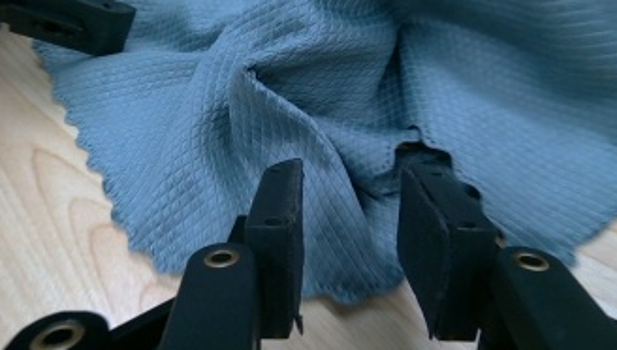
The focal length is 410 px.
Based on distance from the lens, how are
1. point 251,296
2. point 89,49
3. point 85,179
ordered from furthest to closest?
point 89,49 > point 85,179 > point 251,296

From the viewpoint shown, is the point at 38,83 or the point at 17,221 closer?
the point at 17,221

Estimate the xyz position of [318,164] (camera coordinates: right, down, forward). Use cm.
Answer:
(0.3, -0.3, 11.8)

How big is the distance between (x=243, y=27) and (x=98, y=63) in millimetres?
72

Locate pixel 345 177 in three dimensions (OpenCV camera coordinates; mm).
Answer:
(10, 1, 110)

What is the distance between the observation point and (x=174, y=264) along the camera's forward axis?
0.117 meters

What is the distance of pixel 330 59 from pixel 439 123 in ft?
0.135

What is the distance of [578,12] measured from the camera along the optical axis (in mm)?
124

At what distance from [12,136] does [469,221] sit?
17.2 centimetres

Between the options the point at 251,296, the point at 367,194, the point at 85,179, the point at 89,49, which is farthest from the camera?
the point at 89,49

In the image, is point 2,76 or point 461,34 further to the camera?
point 2,76

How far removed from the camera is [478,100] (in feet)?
0.447

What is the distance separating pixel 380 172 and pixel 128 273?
84 millimetres

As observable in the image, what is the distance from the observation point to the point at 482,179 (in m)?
0.117

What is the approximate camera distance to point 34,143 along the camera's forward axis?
158 millimetres

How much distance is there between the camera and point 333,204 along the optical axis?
0.358 ft

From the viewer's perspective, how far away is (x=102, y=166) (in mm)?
149

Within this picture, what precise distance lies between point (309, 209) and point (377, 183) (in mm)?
24

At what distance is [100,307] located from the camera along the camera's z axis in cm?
12.3

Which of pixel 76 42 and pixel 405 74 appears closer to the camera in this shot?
pixel 405 74

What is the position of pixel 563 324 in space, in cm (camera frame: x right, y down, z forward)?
(3.5, 2.0, 5.4)

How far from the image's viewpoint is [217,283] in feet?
0.211

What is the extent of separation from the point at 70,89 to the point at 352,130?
119 millimetres
